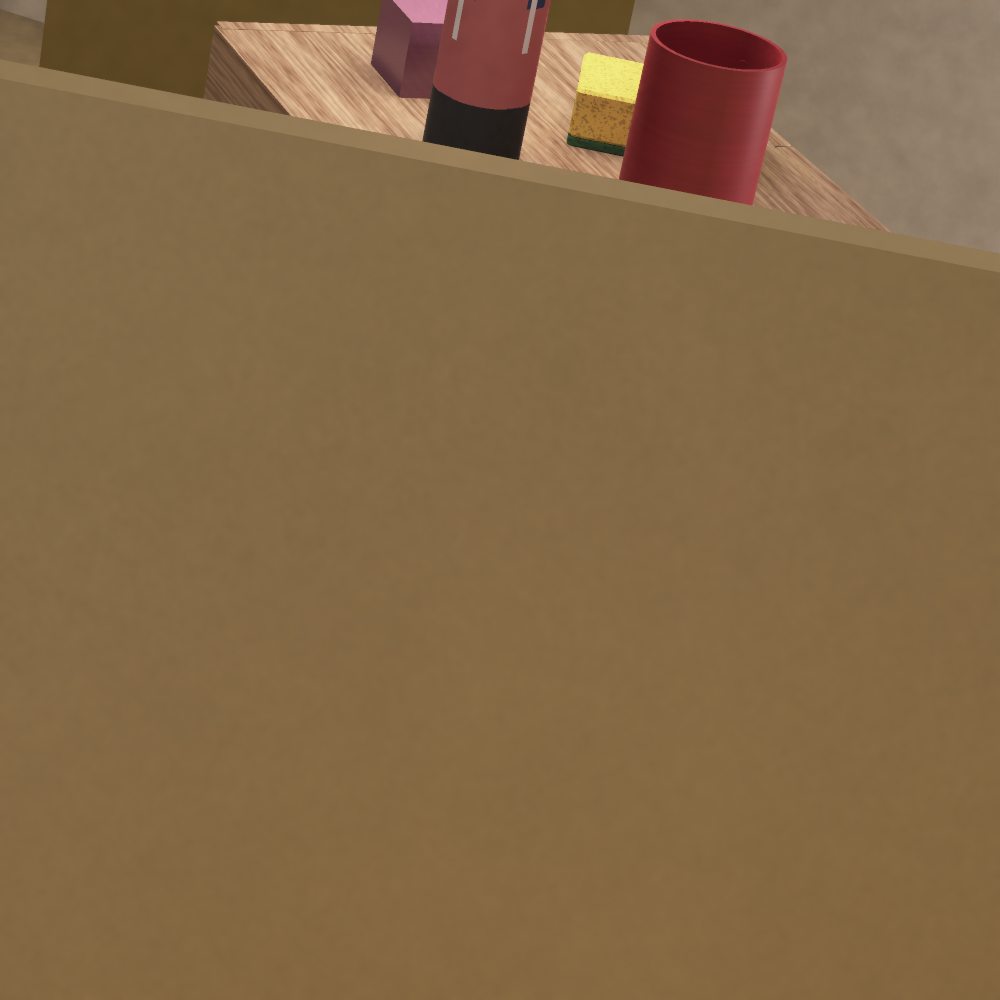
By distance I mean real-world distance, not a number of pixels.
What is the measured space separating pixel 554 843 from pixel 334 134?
32.8cm

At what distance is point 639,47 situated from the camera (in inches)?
82.35

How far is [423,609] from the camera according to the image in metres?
1.262

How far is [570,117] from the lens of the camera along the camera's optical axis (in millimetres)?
1946

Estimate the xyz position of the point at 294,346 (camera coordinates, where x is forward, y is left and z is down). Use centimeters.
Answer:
(121.1, 8.1, -6.1)

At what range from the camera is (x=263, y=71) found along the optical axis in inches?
75.50

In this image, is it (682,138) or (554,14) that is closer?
(682,138)

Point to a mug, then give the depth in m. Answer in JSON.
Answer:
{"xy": [704, 110], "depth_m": 1.757}

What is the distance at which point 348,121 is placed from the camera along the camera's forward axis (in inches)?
73.56

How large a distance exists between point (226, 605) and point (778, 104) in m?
3.454

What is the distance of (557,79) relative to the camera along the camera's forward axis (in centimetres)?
200.4

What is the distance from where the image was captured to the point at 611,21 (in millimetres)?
3505

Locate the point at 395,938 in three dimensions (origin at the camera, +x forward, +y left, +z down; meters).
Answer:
(1.338, 0.046, 0.192)

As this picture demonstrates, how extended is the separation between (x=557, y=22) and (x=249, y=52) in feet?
5.264

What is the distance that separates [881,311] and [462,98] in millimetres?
671

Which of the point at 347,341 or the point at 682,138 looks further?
the point at 682,138

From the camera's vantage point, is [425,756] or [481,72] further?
[481,72]

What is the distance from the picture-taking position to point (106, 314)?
3.968ft
